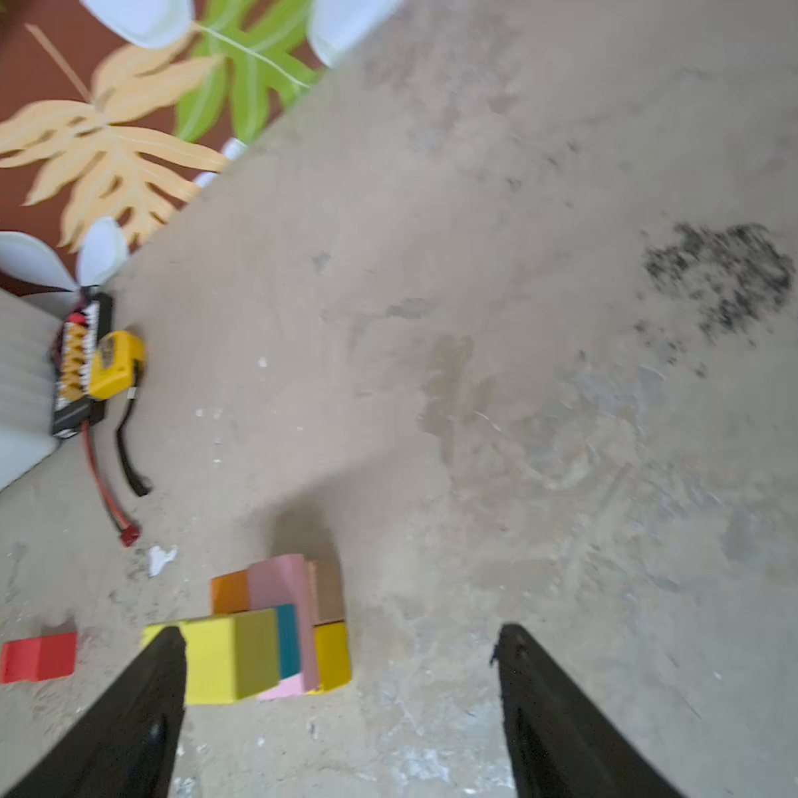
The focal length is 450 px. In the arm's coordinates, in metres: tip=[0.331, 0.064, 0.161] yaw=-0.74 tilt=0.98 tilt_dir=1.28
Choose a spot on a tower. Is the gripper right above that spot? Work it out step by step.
Tower: at (234, 657)
Spot straight below the gripper: (509, 616)
Gap right in the picture ≈ -0.088 m
Gap up in the picture ≈ -0.012 m
Picture right, in the arm's axes = (cos(yaw), sin(yaw)) = (cos(-0.74), sin(-0.74)) = (0.738, -0.674)
Picture up, in the arm's axes = (-sin(yaw), cos(yaw)) = (0.674, 0.738)
Move = gap right × picture right + gap up × picture up = -0.088 × (0.738, -0.674) + (-0.012) × (0.674, 0.738) = (-0.073, 0.050) m
New position = tip + move = (0.331, 0.064) + (-0.073, 0.050) = (0.258, 0.114) m
Length of the move = √((-0.073)² + 0.050²) = 0.088 m
Lined up (within 0.02 m)? 0.088 ≥ 0.02, so no
